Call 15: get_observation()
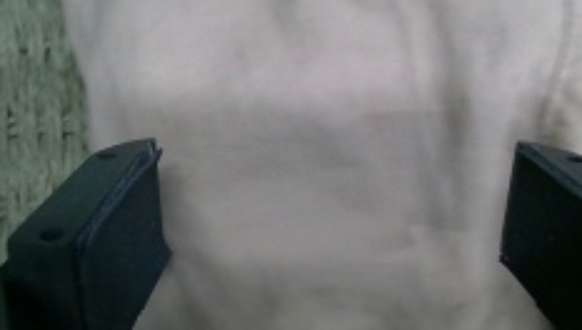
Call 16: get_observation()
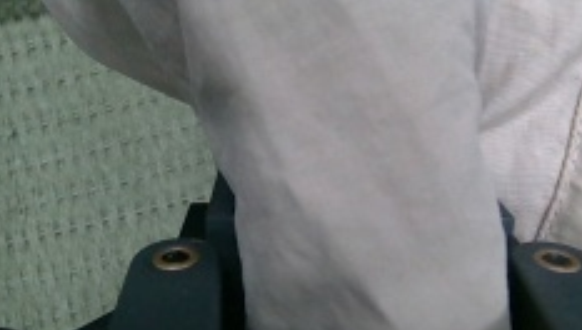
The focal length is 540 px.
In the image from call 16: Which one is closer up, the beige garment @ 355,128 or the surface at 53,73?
beige garment @ 355,128
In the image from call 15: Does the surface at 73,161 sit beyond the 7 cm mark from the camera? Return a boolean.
True
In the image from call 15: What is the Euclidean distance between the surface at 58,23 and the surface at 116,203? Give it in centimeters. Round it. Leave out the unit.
11
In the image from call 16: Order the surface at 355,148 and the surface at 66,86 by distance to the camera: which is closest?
surface at 355,148
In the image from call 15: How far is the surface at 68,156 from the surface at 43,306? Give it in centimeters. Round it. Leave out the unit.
10
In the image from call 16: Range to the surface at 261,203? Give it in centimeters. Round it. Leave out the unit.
7
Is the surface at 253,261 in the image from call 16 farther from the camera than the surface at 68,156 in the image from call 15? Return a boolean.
False
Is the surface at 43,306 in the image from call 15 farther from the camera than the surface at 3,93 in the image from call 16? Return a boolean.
False
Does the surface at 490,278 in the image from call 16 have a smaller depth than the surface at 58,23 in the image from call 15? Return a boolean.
True
